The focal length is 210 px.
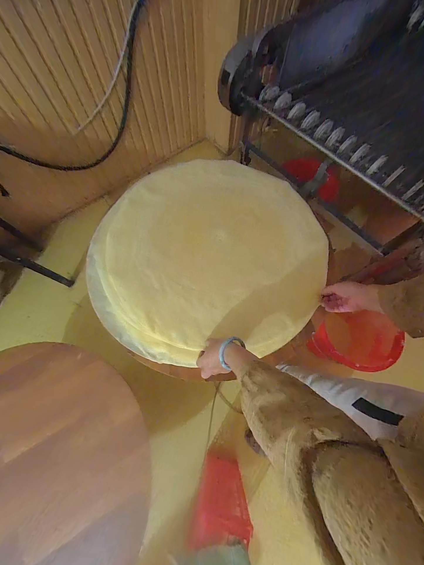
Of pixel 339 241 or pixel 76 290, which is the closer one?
pixel 339 241

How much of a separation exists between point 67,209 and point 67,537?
1612 millimetres

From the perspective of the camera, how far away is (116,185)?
4.901ft

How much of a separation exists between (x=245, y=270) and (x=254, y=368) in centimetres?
35.5

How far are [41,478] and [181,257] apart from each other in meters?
0.730

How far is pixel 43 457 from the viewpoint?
60.8cm

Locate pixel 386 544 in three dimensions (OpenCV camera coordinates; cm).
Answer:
(10.9, 16.4, 13.3)

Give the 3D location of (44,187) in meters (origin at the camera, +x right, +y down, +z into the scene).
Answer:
(-1.057, -0.601, 1.340)

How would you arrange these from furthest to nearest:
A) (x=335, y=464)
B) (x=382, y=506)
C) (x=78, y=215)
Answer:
(x=78, y=215)
(x=335, y=464)
(x=382, y=506)

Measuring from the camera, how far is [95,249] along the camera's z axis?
66.5 centimetres

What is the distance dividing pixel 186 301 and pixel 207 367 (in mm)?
191

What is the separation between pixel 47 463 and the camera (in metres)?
0.602

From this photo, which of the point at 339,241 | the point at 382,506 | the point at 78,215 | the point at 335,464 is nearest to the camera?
the point at 382,506

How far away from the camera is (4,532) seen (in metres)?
0.541

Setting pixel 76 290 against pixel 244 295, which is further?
pixel 76 290

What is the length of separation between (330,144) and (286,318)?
0.764 m

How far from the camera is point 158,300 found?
0.587 metres

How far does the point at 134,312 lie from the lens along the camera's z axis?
1.884ft

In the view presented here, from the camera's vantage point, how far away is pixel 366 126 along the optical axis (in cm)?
82.8

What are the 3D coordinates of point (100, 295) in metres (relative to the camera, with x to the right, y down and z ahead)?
(-0.318, 0.036, 0.606)

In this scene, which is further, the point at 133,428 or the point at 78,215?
the point at 78,215

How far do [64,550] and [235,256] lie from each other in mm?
892

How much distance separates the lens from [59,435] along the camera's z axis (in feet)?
2.089
